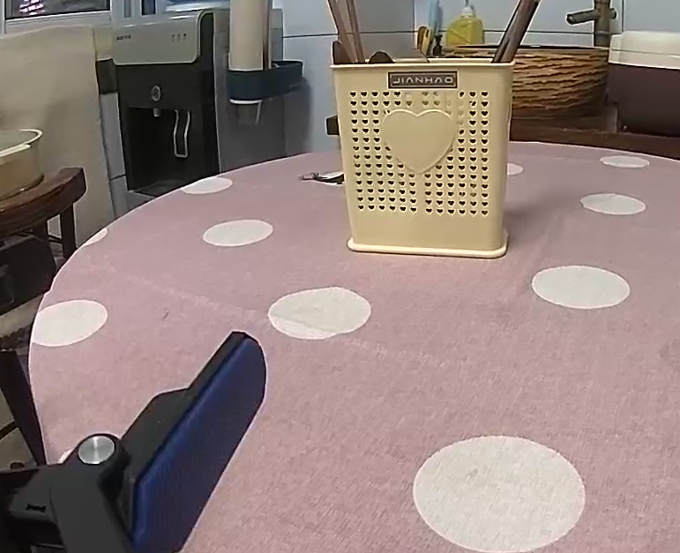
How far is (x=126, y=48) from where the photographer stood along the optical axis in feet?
3.63

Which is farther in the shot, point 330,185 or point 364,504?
point 330,185

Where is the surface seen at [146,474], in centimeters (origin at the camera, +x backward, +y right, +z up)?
(-7.9, -3.2, -3.2)

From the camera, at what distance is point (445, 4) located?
1.34 meters

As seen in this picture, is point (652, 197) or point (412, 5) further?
point (412, 5)

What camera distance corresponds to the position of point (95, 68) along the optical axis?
1.14 metres

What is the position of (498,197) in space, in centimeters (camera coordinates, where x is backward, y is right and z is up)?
(-40.2, 12.2, 6.1)

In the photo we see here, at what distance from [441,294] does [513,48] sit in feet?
0.68

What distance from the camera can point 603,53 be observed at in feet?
3.03

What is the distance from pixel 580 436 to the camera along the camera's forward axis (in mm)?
229

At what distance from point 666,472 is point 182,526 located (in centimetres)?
20.2

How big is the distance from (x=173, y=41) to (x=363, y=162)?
805mm

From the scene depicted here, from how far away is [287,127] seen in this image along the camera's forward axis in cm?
130.1

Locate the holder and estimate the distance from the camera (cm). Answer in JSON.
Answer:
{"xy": [428, 154], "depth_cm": 40.2}

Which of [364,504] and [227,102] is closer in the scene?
[364,504]

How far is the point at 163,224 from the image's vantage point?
0.56 metres

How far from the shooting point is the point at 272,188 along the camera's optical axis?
66.0cm

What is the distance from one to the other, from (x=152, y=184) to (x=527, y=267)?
1067mm
